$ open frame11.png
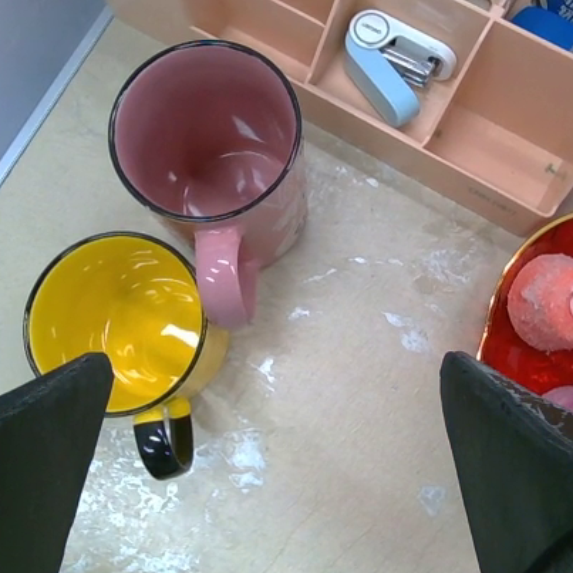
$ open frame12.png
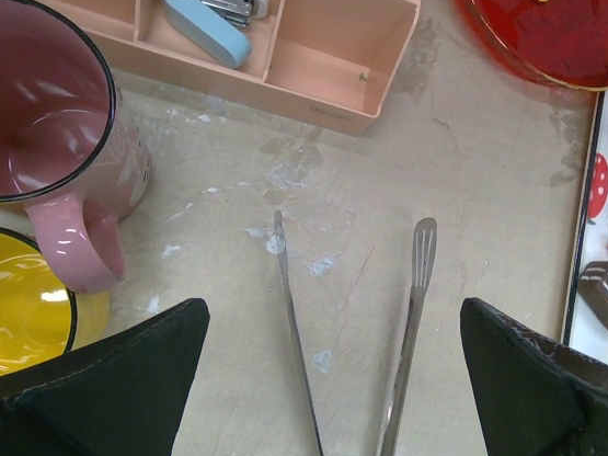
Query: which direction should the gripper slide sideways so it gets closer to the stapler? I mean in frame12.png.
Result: left
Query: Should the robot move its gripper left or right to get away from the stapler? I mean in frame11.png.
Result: left
